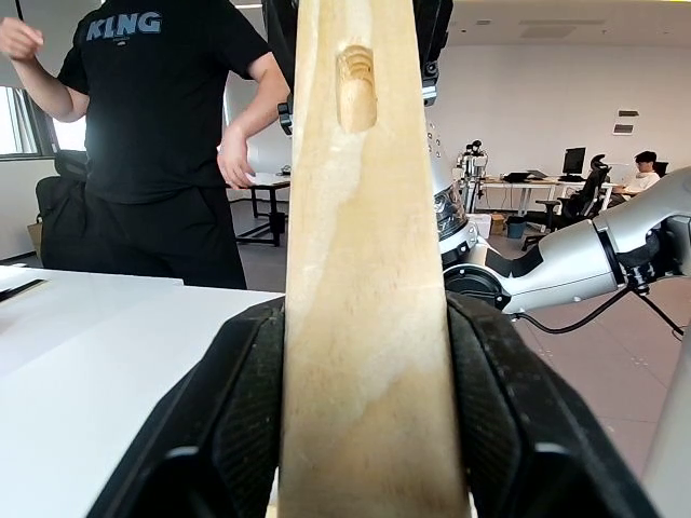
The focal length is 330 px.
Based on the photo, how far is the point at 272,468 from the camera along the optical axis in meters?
0.069

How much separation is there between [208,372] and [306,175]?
2.06 inches

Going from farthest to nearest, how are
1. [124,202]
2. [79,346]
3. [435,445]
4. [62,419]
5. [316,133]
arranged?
[124,202] → [79,346] → [62,419] → [316,133] → [435,445]

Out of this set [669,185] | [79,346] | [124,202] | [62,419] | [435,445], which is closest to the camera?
[435,445]

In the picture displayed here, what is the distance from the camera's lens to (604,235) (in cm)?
29.1

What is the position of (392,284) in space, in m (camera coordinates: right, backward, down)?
(0.008, -0.076, 0.001)

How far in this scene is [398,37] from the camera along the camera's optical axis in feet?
0.309

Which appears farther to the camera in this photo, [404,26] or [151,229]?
[151,229]

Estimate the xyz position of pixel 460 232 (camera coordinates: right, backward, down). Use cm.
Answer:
(10.1, -32.2, -4.7)

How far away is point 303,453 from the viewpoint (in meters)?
0.067

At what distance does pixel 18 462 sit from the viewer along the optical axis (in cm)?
35.0

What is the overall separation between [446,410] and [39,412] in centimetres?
57.5

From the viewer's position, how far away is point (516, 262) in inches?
13.07

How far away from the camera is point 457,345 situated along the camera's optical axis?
0.073m

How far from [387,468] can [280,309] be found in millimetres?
41

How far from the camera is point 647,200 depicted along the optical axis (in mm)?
279

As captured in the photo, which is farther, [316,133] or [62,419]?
[62,419]

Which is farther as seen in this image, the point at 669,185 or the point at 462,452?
the point at 669,185

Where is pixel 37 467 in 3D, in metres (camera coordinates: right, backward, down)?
(-0.344, -0.345, 0.201)

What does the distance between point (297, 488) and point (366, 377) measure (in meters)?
0.026

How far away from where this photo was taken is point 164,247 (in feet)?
3.058

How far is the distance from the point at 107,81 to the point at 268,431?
3.635 ft

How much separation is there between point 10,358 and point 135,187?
51.8 cm
